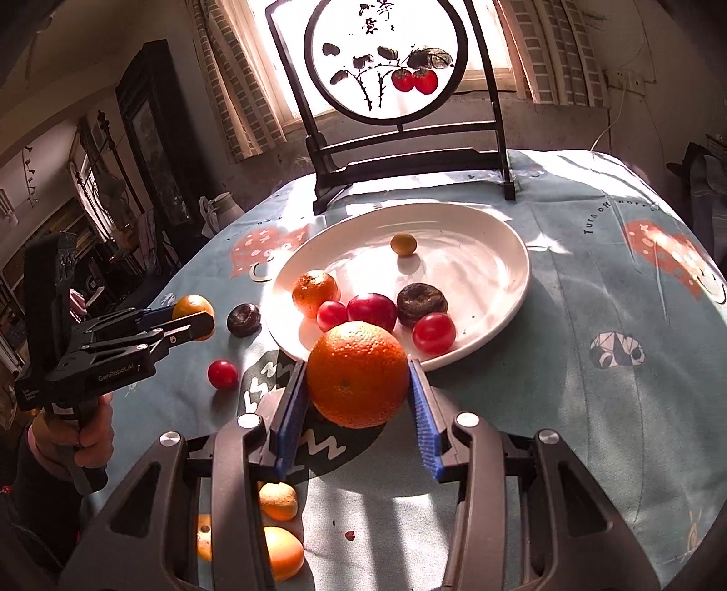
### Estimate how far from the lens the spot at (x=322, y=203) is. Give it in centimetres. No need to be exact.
About 51 centimetres.

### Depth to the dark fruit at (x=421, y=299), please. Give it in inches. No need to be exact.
9 inches, roughly.

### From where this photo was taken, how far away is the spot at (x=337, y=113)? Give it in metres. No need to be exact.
Around 0.99 metres.

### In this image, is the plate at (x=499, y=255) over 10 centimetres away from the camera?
Yes

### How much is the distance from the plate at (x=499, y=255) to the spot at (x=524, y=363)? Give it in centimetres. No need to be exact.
I get 12 centimetres.

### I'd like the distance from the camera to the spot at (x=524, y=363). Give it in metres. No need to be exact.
Close to 0.17 metres.

